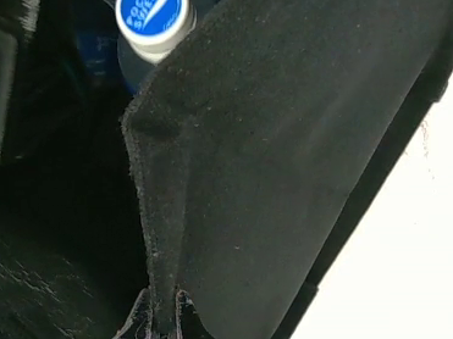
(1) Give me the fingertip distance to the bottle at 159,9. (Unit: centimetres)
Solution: 14.0cm
